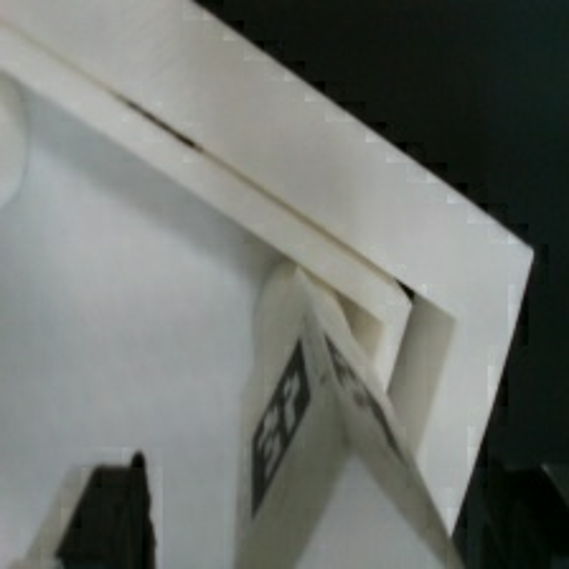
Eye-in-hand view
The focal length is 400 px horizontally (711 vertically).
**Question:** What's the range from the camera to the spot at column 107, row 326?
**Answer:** I'd say 148mm.

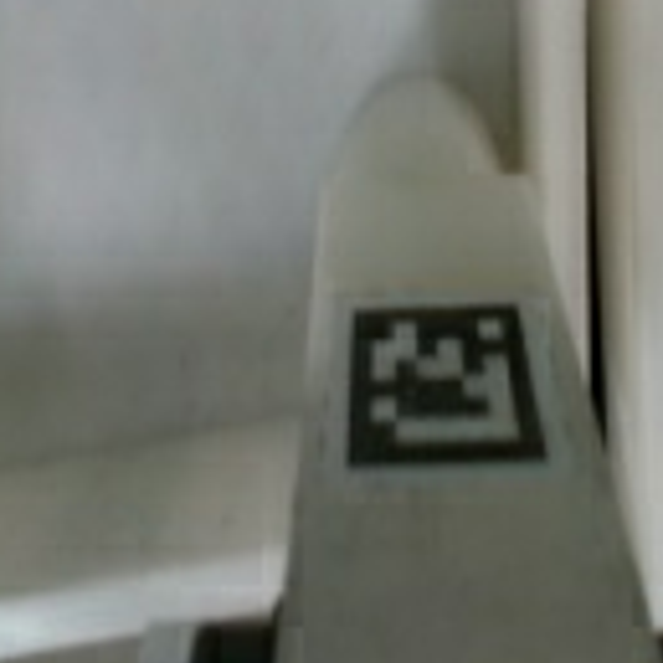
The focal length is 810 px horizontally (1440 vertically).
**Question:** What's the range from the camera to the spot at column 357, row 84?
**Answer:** I'd say 142mm.

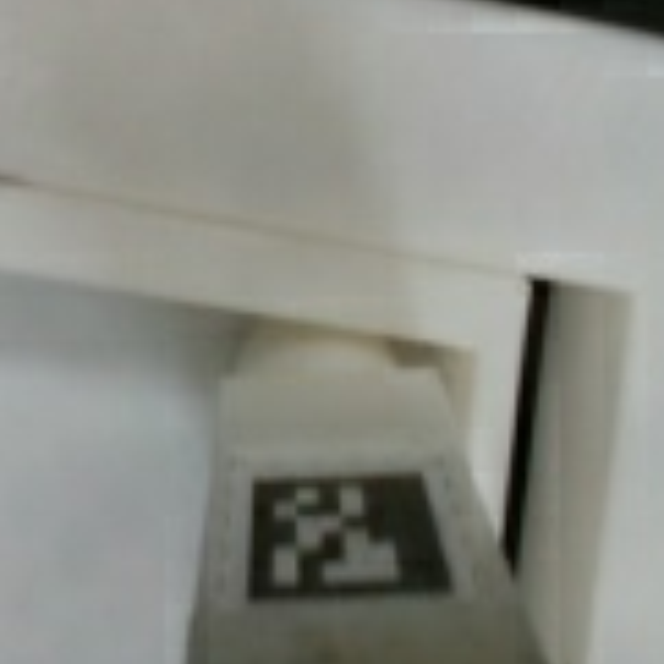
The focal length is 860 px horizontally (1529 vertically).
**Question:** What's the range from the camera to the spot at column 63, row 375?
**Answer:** I'd say 149mm.

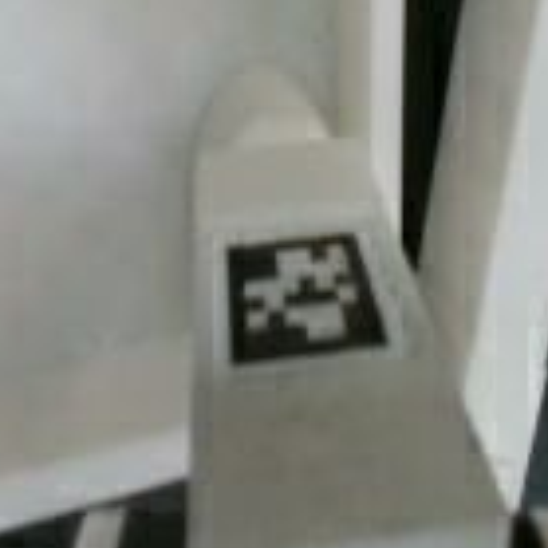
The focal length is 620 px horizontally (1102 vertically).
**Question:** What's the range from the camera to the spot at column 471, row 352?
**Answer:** I'd say 150mm.

